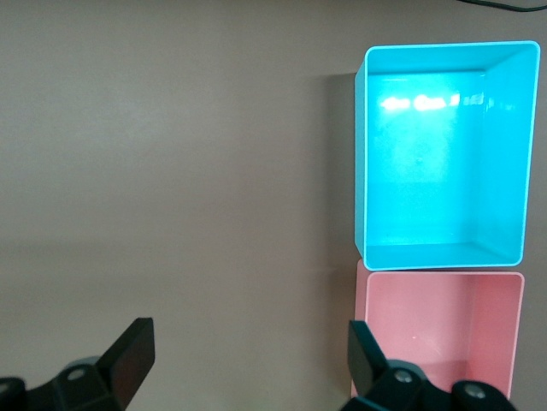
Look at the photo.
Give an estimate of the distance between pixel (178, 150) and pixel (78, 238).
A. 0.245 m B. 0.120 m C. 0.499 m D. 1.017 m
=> A
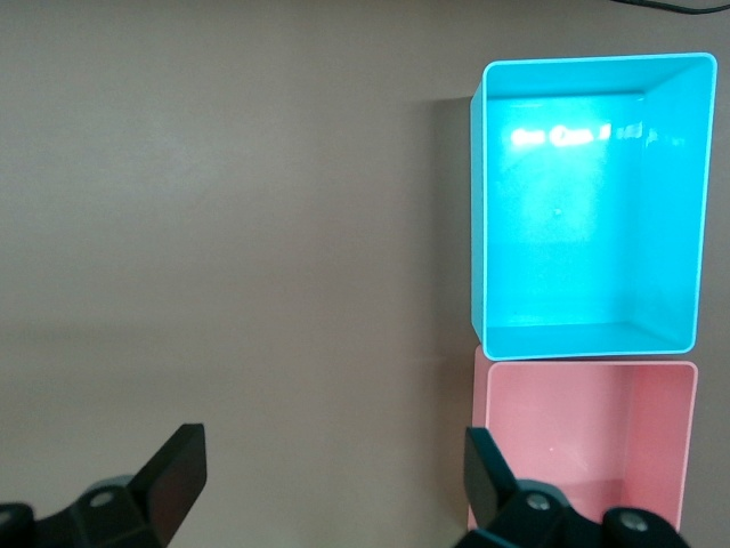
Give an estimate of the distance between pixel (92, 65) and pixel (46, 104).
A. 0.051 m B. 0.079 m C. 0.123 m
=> B
